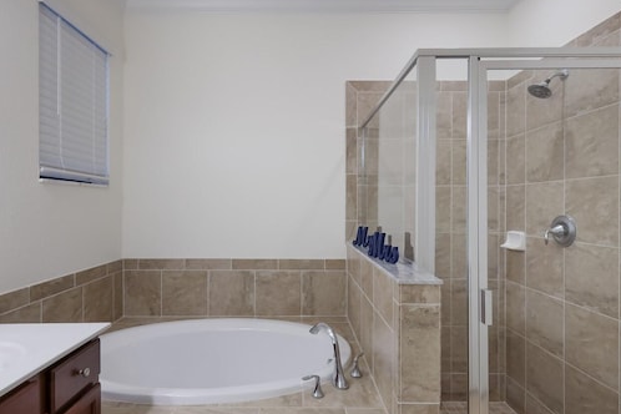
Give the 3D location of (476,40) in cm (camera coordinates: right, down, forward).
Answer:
(107, -107, 248)

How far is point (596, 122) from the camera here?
4.58 feet

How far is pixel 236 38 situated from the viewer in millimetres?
2426

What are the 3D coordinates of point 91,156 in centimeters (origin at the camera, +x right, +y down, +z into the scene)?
(-120, -28, 205)

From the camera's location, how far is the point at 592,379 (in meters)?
1.40

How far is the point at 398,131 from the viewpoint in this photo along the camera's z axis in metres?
1.66

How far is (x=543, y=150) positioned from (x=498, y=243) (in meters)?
0.38

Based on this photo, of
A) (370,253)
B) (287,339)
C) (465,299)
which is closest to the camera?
(465,299)

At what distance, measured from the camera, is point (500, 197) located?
4.48ft

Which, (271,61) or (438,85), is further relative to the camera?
(271,61)

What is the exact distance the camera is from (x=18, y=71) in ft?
4.92

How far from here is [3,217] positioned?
141 centimetres

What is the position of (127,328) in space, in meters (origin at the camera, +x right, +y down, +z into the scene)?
(-1.06, 0.71, 2.16)

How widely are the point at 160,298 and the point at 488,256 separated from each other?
195 cm

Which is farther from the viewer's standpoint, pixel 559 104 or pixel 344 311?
pixel 344 311

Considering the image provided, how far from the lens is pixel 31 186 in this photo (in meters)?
1.57

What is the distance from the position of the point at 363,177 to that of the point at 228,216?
2.92 ft

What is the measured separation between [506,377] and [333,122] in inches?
65.9

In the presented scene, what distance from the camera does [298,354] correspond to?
2129mm

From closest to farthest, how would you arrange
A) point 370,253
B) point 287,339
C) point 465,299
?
1. point 465,299
2. point 370,253
3. point 287,339

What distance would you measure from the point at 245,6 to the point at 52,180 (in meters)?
1.54

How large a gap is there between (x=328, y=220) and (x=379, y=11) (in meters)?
1.37

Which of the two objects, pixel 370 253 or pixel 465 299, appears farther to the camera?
pixel 370 253
